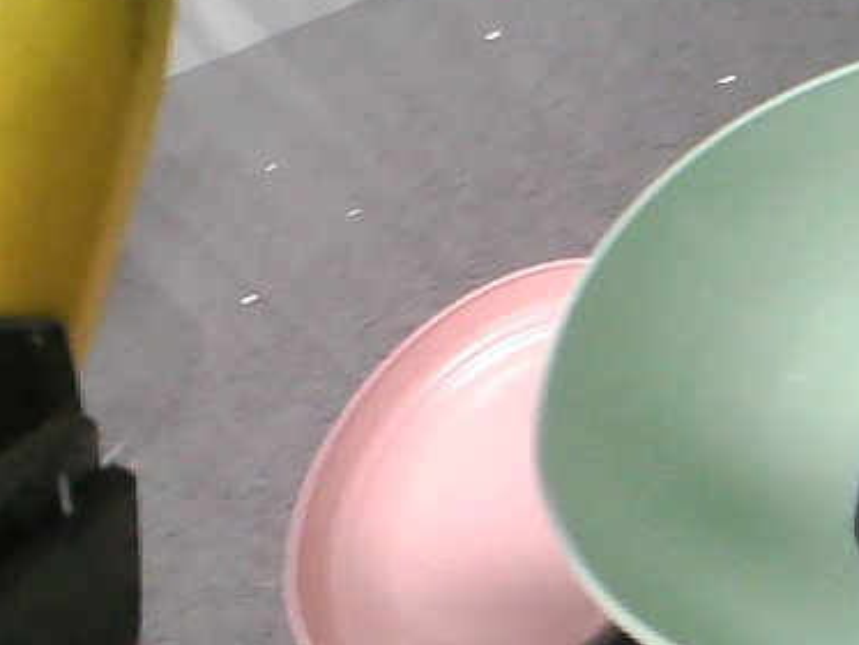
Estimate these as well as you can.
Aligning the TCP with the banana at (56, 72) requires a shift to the left.
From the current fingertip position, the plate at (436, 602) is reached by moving 2 centimetres left, 23 centimetres down and 25 centimetres forward.
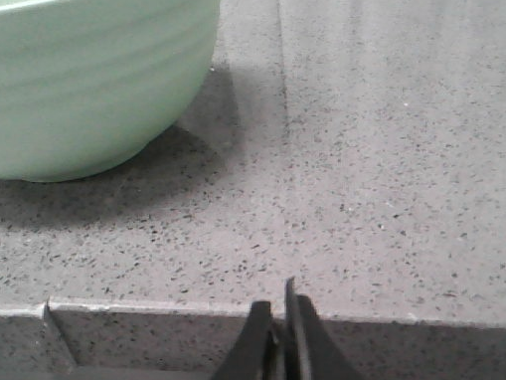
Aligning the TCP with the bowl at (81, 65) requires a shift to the left.
